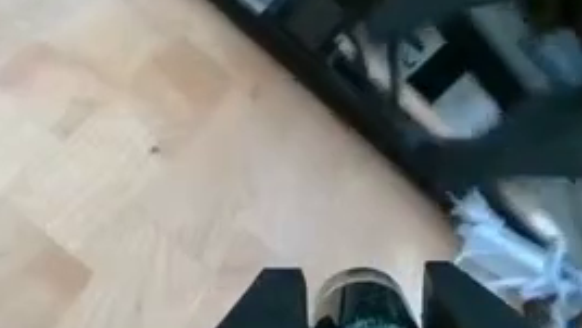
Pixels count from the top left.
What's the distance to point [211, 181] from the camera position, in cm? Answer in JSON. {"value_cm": 37.5}
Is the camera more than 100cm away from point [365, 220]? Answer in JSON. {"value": false}
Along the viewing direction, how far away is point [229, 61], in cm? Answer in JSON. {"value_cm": 47.9}
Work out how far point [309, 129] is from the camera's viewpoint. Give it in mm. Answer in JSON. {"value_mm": 495}
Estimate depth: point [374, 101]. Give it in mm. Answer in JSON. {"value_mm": 550}
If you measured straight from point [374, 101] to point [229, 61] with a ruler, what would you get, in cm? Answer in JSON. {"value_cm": 13.0}
